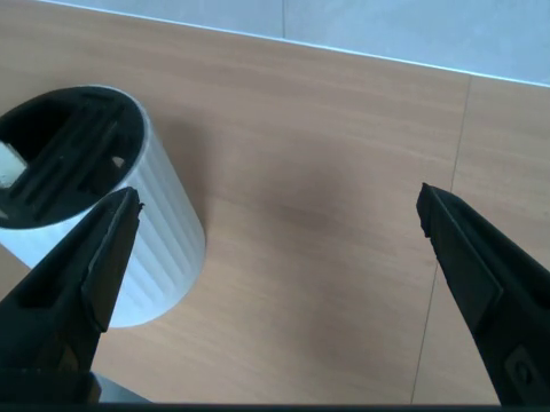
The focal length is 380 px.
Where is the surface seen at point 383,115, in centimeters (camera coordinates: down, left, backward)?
(-12.9, -15.1, -53.6)

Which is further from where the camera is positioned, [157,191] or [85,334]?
[157,191]

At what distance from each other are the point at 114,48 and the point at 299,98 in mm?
383

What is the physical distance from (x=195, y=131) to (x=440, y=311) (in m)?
0.379

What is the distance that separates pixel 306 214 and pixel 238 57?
329mm

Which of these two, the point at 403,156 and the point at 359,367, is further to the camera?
the point at 403,156

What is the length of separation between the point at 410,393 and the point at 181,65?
1.883 feet

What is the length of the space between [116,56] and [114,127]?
43.8 centimetres

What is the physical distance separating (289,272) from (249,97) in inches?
11.59

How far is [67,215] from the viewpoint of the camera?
0.265m

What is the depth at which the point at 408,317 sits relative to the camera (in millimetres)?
365

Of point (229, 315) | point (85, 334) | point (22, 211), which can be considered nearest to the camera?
point (85, 334)

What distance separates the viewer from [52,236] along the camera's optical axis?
0.834ft

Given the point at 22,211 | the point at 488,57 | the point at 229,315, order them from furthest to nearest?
1. the point at 488,57
2. the point at 229,315
3. the point at 22,211

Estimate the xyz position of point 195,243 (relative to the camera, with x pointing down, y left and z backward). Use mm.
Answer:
(38, 82, -380)

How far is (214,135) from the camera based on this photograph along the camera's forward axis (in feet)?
1.709

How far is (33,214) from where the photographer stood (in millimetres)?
255

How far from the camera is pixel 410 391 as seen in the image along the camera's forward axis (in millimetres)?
327

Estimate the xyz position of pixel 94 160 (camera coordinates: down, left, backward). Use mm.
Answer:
(-36, 144, -289)

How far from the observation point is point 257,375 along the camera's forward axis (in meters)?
0.337

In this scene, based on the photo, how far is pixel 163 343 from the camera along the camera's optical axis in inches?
13.95

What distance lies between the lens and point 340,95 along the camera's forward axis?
0.564 m
